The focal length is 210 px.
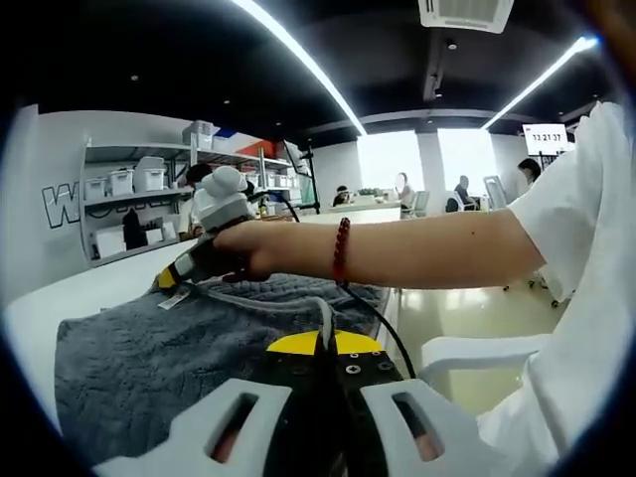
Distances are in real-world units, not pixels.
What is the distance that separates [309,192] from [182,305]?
80.57 inches

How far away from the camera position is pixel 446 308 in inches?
64.24

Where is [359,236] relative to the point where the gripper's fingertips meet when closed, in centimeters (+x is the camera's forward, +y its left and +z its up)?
(6.3, -3.7, 5.3)

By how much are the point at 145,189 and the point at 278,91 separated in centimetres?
261.6

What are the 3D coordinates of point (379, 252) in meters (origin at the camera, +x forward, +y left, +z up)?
(0.177, -0.050, -0.013)

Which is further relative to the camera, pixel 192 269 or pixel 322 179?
pixel 322 179

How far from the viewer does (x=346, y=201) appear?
12.134 feet

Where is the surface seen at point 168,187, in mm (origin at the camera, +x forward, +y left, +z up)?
(2388, 2223, 740)

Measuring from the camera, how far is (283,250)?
0.21 meters

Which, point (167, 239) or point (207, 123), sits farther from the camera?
point (207, 123)

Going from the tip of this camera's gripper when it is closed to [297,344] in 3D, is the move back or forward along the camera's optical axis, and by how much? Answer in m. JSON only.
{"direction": "back", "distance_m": 0.031}

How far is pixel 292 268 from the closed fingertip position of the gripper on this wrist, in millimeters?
88

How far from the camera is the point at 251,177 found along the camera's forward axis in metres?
3.43

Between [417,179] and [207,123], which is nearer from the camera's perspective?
[207,123]

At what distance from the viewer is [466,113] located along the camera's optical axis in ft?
11.27

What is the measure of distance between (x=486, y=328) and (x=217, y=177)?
74.64 inches

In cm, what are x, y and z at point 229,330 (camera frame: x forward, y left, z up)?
(15.9, 8.1, -8.1)

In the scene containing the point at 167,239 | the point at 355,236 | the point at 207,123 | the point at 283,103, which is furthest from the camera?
the point at 283,103

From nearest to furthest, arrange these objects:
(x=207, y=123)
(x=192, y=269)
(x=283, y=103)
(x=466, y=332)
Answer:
(x=192, y=269) < (x=466, y=332) < (x=207, y=123) < (x=283, y=103)

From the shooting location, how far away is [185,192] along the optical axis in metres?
2.22

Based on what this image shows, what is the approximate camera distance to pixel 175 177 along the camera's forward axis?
2438mm

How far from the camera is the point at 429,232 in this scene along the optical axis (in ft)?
0.55

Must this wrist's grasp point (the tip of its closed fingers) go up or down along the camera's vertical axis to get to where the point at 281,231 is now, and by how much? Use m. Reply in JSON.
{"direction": "up", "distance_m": 0.058}

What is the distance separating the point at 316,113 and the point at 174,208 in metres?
3.42

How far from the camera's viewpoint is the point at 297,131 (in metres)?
4.75

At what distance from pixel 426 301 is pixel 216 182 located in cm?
211.7

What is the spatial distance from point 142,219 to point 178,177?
0.84 m
